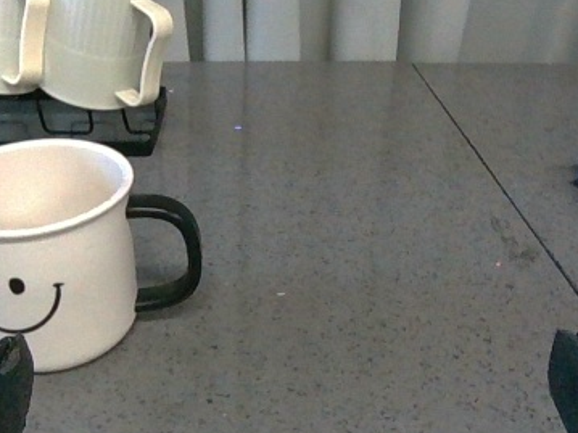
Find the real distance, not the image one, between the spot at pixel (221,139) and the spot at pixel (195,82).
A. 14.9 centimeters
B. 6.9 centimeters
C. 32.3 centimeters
A.
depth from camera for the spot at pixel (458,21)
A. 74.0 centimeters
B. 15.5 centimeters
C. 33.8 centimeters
A.
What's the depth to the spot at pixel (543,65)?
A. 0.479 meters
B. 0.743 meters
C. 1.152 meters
B.
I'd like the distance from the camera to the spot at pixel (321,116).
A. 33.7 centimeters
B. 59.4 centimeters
B.
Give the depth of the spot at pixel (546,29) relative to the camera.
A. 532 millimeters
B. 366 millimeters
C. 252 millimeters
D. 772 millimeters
D.
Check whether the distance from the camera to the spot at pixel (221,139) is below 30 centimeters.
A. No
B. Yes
A.
